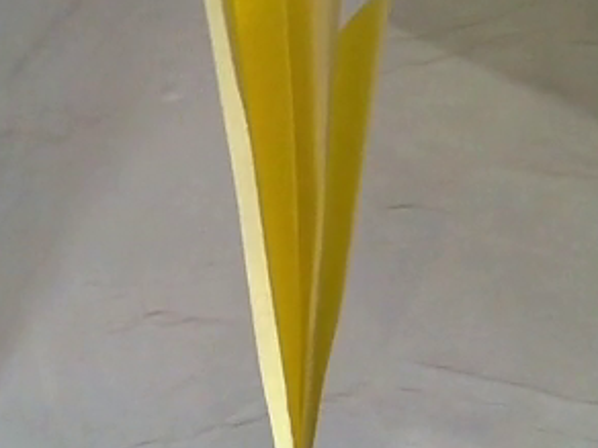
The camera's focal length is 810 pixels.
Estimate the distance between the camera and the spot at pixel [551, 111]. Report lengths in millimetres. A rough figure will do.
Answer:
Around 172 millimeters.
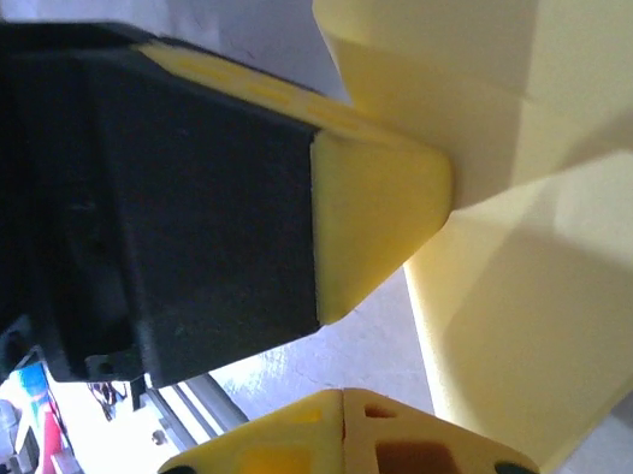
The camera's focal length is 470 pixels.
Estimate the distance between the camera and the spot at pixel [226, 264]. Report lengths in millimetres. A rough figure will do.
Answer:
Around 76 millimeters.
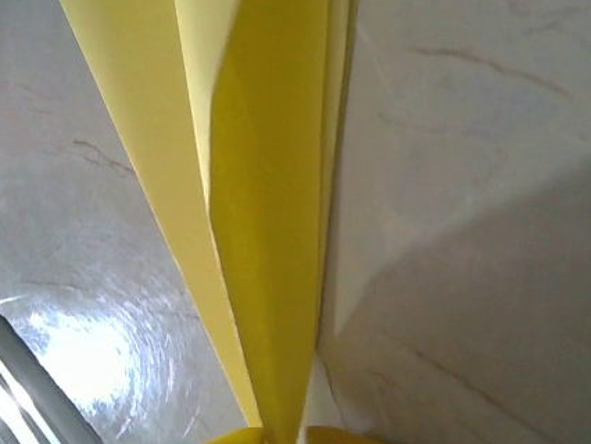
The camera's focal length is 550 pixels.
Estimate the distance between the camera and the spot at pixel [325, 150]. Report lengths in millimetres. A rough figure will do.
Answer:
Around 78 millimeters.
